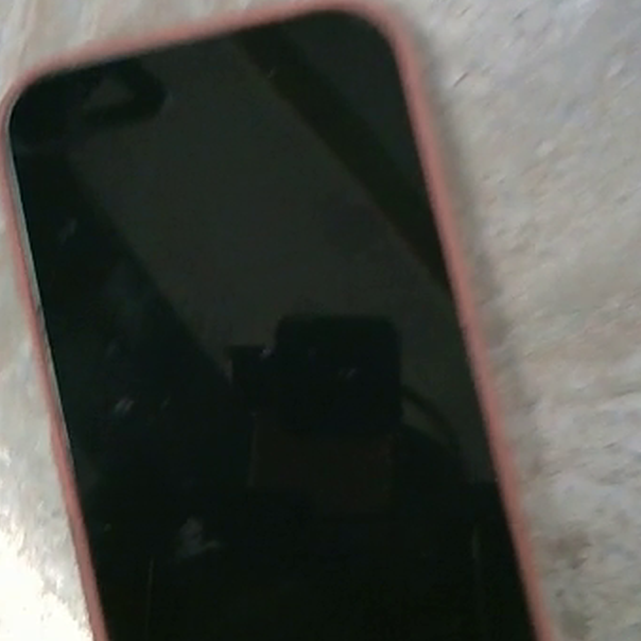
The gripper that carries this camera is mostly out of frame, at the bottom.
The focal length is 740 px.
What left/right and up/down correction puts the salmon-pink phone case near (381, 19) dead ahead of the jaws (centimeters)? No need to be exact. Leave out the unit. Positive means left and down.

(-1, -7)

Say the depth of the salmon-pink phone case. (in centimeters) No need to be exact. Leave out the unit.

13

